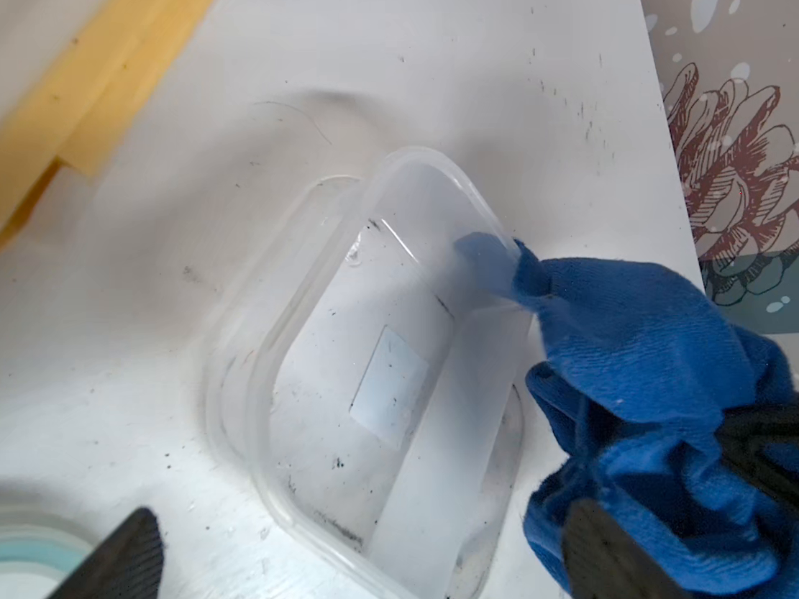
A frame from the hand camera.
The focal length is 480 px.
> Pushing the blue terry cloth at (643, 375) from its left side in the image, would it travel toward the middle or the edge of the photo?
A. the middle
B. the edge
B.
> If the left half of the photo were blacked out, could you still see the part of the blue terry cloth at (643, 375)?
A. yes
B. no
A.
